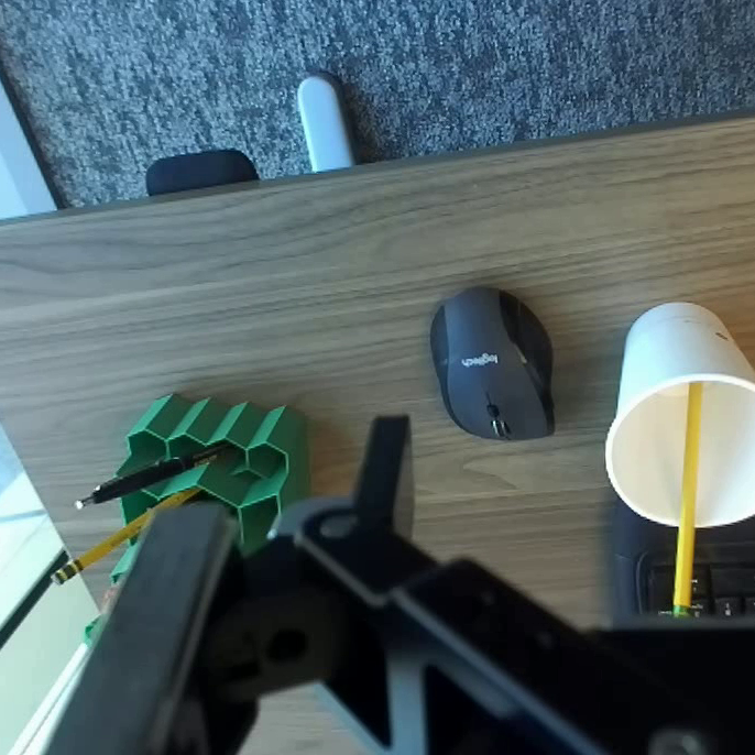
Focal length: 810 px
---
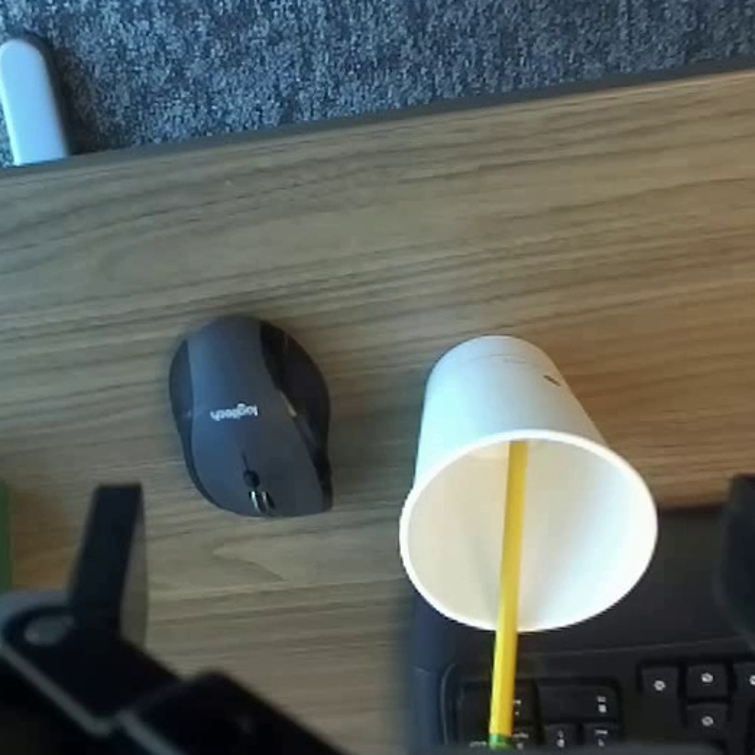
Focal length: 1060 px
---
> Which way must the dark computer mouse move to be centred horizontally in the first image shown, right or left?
left
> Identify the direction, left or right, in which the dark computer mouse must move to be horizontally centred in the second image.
right
